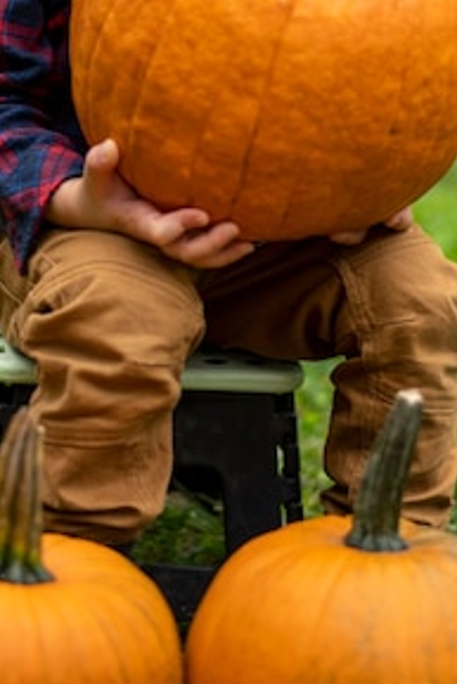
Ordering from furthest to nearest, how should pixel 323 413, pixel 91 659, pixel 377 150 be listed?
1. pixel 323 413
2. pixel 377 150
3. pixel 91 659

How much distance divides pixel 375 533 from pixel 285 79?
20.8 inches

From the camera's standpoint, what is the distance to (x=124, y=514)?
6.98ft

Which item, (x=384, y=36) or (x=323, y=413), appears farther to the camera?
(x=323, y=413)

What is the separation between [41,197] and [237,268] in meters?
0.30

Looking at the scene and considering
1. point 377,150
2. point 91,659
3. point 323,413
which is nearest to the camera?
point 91,659

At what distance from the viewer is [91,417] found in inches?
81.6

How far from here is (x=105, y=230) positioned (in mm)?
2172

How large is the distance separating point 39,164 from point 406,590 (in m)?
0.75

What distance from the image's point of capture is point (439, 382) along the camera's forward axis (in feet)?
7.53

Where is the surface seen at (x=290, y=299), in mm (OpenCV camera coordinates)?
(83, -57, 2361)

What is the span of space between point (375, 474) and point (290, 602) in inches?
6.4

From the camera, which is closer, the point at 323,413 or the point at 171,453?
the point at 171,453

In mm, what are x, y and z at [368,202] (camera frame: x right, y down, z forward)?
(171, -171, 2144)

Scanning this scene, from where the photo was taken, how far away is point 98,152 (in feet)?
6.87

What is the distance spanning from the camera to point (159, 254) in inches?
85.5

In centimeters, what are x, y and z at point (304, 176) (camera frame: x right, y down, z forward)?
(9, -20, 208)

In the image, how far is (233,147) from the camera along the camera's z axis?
2.06m

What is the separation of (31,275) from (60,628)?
0.58 m

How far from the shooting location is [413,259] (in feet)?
7.48

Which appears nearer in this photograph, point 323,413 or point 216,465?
point 216,465

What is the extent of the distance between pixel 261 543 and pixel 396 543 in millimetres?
155

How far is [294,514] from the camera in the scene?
2416 mm
